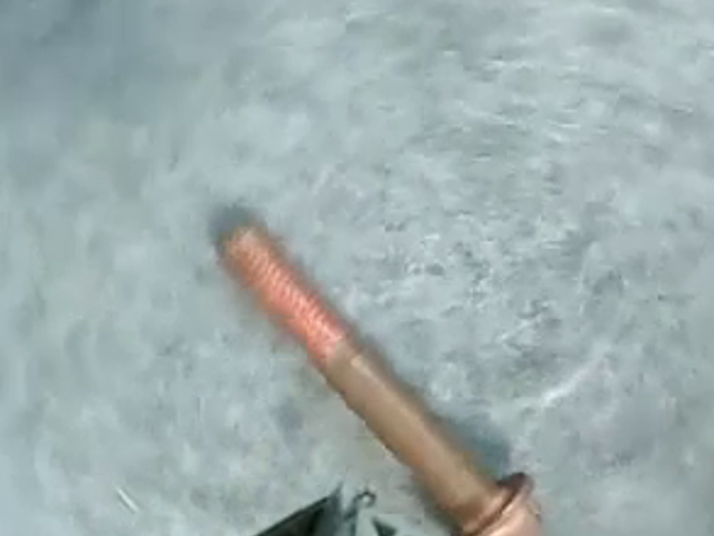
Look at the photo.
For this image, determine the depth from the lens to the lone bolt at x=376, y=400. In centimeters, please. Roughly 20 centimeters.
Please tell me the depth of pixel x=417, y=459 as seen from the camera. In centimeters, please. About 20 centimeters.
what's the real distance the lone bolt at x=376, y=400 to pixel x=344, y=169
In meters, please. That's roughly 0.04 meters.
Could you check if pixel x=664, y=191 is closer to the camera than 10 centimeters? no
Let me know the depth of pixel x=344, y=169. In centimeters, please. I'd say 20 centimeters.
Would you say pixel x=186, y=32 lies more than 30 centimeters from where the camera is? no
